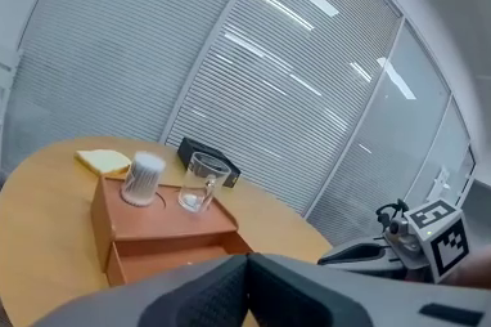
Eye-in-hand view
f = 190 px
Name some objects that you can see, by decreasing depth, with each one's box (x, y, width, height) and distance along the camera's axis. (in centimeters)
black box: [177, 136, 63, 52], 80.7 cm
clear glass mug: [179, 152, 51, 60], 33.6 cm
brown drawer box: [91, 178, 161, 108], 23.1 cm

